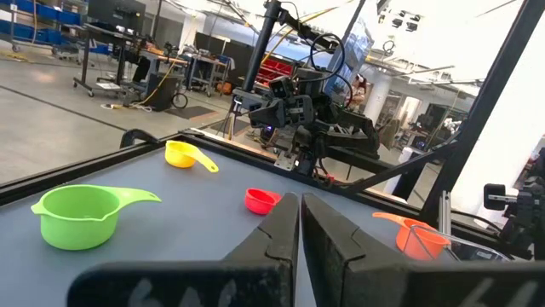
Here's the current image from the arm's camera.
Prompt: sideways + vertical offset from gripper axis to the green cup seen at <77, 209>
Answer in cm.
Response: Left by 26.1 cm, down by 12.5 cm

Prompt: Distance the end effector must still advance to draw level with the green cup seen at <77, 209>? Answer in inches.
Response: 8.0 in

